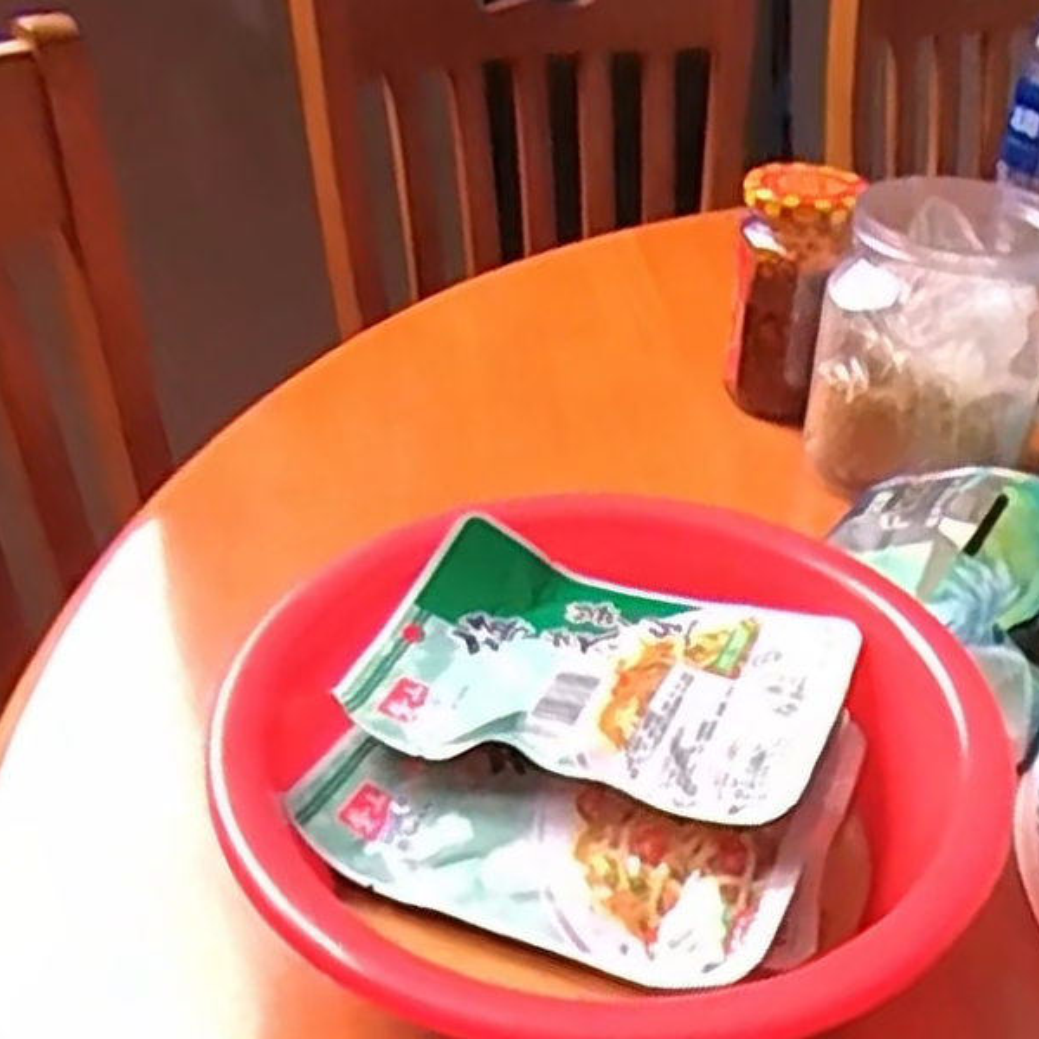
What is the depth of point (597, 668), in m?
0.418
